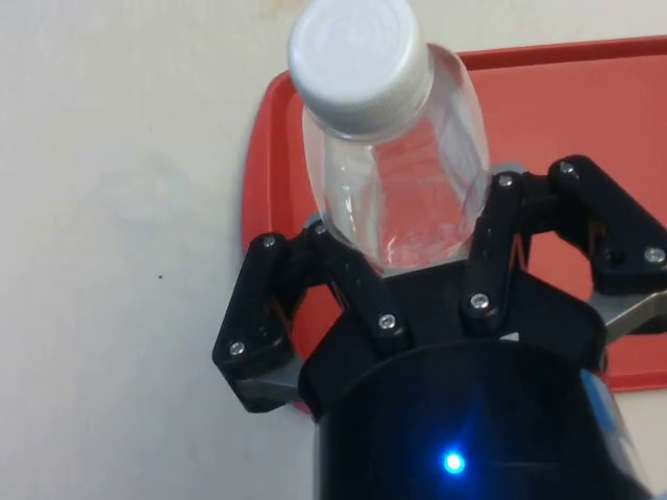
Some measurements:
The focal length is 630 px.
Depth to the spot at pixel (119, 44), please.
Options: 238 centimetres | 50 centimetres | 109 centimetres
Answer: 50 centimetres
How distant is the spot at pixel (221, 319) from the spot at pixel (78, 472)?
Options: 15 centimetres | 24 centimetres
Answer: 15 centimetres
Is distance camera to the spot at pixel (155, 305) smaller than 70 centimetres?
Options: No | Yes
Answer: Yes
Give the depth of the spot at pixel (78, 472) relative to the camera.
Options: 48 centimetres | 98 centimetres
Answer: 48 centimetres
